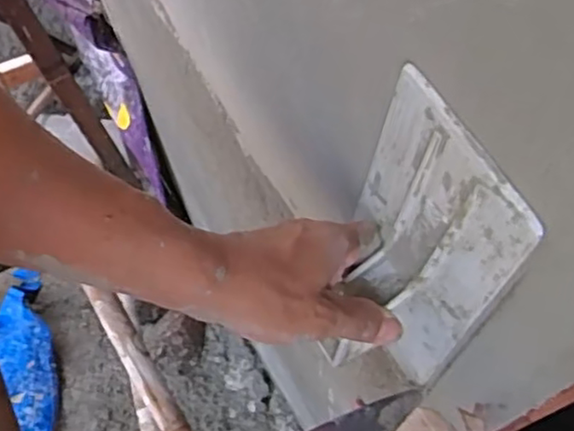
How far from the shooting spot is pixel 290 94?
0.413m

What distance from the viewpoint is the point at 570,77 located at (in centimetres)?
18.8

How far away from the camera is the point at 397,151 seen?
0.307m

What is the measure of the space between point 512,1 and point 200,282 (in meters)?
0.188

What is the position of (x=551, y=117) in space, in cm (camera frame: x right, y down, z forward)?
(8.2, -3.0, 20.5)

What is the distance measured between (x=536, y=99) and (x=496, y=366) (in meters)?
0.183

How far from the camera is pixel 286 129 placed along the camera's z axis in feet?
1.515

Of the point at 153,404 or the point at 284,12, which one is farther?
the point at 153,404

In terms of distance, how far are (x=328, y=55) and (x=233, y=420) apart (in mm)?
1838

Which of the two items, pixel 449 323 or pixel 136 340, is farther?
pixel 136 340

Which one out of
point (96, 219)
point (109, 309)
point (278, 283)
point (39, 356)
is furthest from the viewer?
point (39, 356)

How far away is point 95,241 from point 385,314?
0.166m

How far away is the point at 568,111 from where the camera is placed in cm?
19.6

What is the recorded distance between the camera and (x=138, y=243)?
0.302 meters

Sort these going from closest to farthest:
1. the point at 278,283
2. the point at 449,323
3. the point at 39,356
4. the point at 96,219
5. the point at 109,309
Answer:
the point at 96,219 < the point at 278,283 < the point at 449,323 < the point at 109,309 < the point at 39,356

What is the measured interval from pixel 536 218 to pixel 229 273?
0.150 meters

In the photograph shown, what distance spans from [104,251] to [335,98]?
0.144 meters

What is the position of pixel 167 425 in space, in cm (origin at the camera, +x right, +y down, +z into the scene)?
(-20.0, 35.2, 109.3)

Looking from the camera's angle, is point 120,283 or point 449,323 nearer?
point 120,283

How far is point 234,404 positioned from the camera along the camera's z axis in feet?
6.688

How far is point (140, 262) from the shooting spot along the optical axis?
30.7cm

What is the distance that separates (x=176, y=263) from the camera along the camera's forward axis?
31.1 centimetres

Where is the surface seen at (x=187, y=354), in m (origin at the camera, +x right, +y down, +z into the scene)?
(-0.320, 0.445, 2.090)
